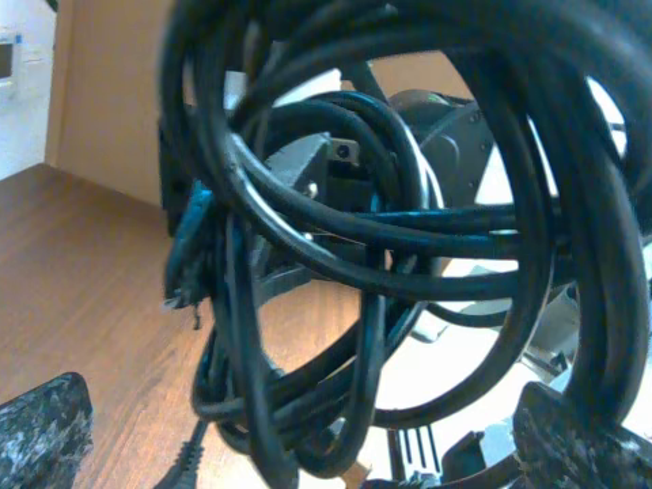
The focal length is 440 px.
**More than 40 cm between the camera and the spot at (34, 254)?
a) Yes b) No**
a

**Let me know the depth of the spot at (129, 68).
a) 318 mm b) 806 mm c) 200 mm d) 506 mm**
b

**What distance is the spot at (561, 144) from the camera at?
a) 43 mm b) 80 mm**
b

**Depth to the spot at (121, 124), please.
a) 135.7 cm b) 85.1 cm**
b

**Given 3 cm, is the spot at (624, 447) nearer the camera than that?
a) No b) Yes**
a

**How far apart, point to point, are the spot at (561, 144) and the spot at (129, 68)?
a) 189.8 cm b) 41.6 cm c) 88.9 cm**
c

